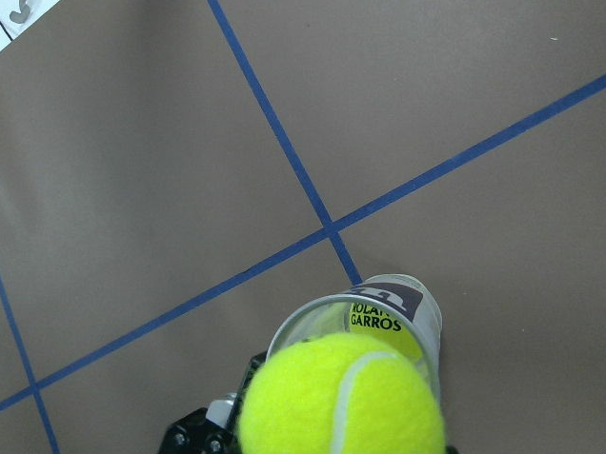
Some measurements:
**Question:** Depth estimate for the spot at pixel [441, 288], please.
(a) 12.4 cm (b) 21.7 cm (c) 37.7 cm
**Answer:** c

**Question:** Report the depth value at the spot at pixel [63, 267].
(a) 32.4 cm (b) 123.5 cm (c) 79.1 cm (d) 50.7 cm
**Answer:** d

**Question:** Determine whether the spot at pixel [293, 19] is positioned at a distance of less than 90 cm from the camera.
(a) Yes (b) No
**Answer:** a

